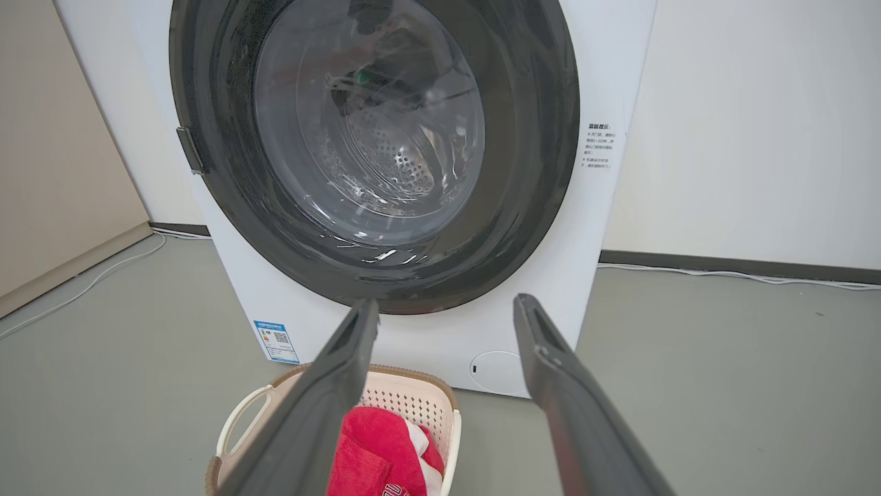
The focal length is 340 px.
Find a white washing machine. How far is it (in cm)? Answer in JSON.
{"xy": [402, 131], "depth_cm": 48.3}
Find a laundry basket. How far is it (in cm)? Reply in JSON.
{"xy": [405, 391], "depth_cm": 58.1}
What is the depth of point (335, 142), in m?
0.511
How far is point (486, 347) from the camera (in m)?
0.619
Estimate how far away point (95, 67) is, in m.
1.129
